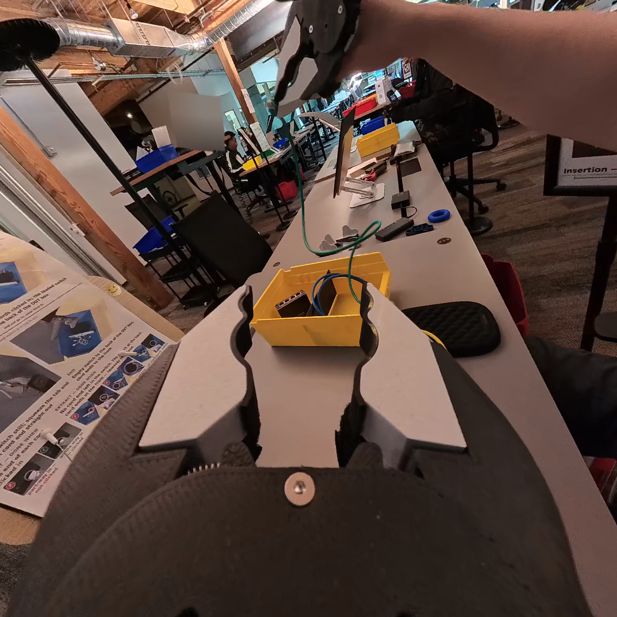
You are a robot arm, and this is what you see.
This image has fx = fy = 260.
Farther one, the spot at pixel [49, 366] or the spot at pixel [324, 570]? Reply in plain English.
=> Of the spot at pixel [49, 366] and the spot at pixel [324, 570], the more distant from the viewpoint is the spot at pixel [49, 366].
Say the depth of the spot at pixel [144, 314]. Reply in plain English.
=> In camera coordinates, the spot at pixel [144, 314] has a depth of 19.7 inches.
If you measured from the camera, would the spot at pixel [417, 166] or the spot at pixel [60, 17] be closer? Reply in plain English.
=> Of the spot at pixel [417, 166] and the spot at pixel [60, 17], the shallower in depth is the spot at pixel [417, 166].
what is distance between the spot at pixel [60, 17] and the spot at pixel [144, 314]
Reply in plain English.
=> Measured point to point, the spot at pixel [60, 17] and the spot at pixel [144, 314] are 193.2 inches apart.
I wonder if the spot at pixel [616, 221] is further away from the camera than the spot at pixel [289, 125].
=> no
